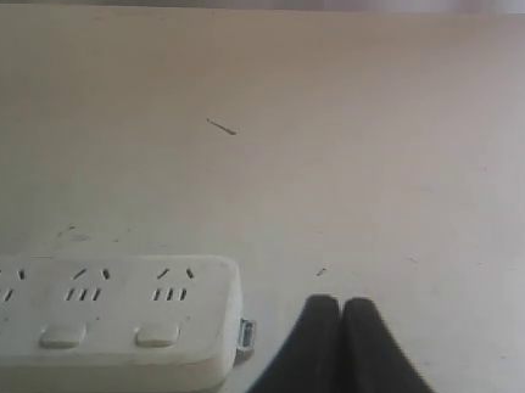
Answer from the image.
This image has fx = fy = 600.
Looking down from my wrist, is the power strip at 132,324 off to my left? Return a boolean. True
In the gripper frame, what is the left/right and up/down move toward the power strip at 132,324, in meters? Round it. 0.08 left / 0.07 down
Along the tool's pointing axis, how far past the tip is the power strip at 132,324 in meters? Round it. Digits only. 0.11
